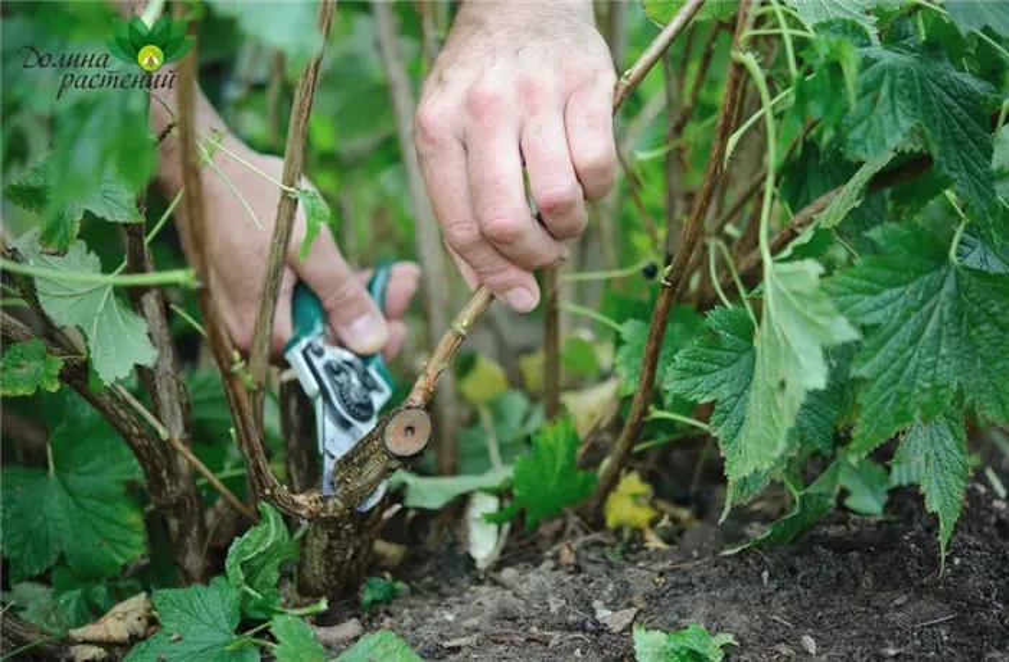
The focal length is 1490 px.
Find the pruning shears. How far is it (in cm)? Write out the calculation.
Pixel: (339, 380)
Endpoints: (304, 284), (359, 509)
Size in the image = √((359 - 304)² + (509 - 284)²) = 232 px
Physical size ≈ 12.0 cm
Depth = focal length × physical size / size in the image = 1490 × 12.0 / 232 = 77.1 cm
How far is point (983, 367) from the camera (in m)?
0.61
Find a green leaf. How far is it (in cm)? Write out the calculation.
Pixel: (929, 111)
Endpoints: (865, 48), (1006, 235)
Size in the image = √((1006 - 865)² + (235 - 48)²) = 234 px
Physical size ≈ 9.6 cm
Depth = focal length × physical size / size in the image = 1490 × 9.6 / 234 = 61.1 cm
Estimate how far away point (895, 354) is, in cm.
60.6
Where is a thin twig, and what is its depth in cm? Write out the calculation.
Pixel: (208, 309)
Endpoints: (182, 62), (281, 508)
Size in the image = √((281 - 182)² + (508 - 62)²) = 457 px
Physical size ≈ 20.0 cm
Depth = focal length × physical size / size in the image = 1490 × 20.0 / 457 = 65.2 cm
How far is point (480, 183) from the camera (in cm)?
70.9
